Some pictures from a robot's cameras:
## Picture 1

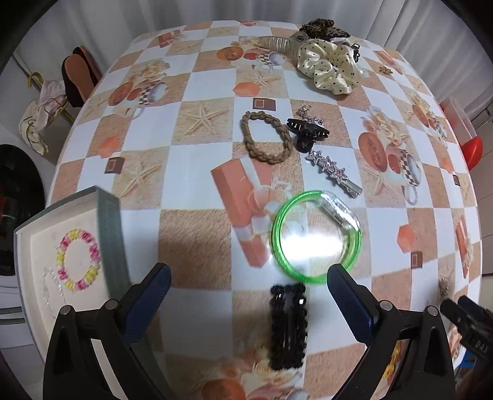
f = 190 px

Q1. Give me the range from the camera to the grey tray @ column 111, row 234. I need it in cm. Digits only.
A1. 13.1

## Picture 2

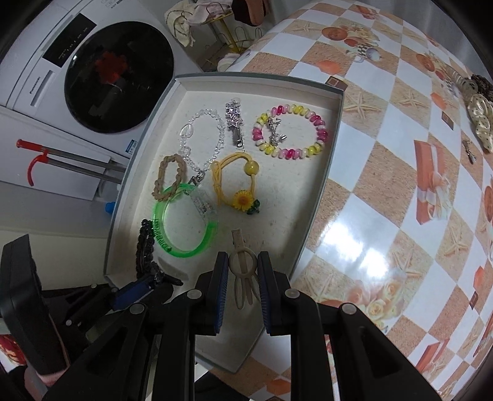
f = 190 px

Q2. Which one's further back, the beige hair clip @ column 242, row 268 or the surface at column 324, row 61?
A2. surface at column 324, row 61

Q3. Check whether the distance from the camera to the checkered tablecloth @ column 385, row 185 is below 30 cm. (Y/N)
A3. Y

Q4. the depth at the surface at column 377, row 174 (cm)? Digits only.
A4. 15.0

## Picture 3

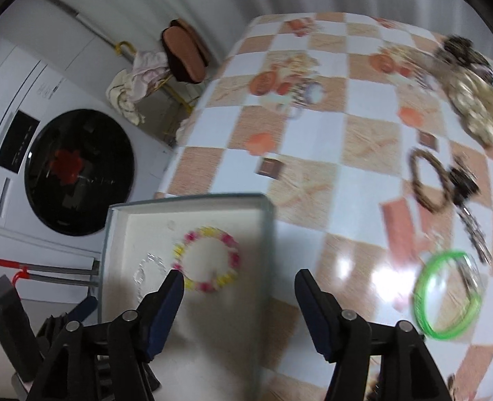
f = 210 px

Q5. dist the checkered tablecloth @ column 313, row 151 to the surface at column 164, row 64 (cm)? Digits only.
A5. 70.9

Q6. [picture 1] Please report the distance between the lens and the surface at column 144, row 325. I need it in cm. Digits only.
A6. 6.7

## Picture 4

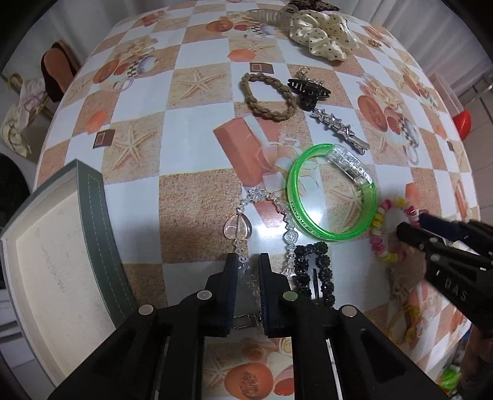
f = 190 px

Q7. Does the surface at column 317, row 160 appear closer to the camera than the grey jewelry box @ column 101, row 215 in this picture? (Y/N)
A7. N

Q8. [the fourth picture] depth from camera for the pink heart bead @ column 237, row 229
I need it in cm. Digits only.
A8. 13.4

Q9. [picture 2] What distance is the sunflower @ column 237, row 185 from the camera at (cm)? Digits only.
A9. 18.5

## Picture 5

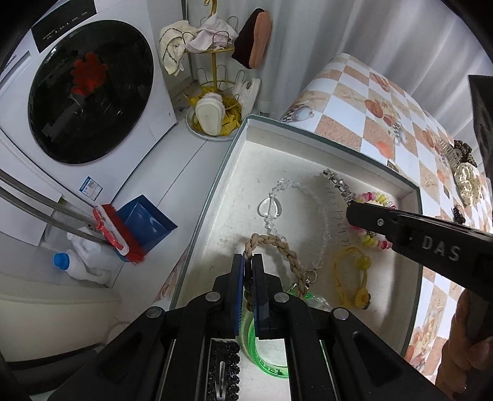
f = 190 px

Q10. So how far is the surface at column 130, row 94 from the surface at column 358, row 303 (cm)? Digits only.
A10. 81.8

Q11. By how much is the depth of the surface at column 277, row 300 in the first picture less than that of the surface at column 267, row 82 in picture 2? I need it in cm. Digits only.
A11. 3.0

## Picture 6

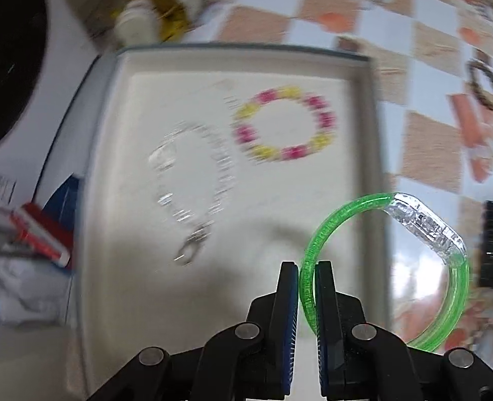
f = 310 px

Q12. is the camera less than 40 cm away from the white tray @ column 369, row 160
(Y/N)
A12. Y

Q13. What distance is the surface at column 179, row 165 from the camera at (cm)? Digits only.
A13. 23.5

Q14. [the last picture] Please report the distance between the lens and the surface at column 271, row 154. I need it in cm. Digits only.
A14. 23.2

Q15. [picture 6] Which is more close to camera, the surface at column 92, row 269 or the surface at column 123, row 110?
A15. surface at column 92, row 269

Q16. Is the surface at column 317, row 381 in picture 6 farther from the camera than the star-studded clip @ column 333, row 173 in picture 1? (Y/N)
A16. Y

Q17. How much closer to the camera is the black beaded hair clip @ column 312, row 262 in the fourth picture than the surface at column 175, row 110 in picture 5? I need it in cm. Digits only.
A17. 81.2

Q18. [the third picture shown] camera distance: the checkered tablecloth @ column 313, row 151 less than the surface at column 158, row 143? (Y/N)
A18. Y

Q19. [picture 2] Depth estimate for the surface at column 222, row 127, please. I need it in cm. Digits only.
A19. 19.8

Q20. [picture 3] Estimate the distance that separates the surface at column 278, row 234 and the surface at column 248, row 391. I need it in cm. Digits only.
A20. 15.7

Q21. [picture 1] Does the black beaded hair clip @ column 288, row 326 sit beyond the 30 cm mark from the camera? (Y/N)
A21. N

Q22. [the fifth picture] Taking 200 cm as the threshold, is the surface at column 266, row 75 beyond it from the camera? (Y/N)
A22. N

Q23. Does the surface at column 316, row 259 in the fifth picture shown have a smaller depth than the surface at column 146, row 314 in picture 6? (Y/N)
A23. Y

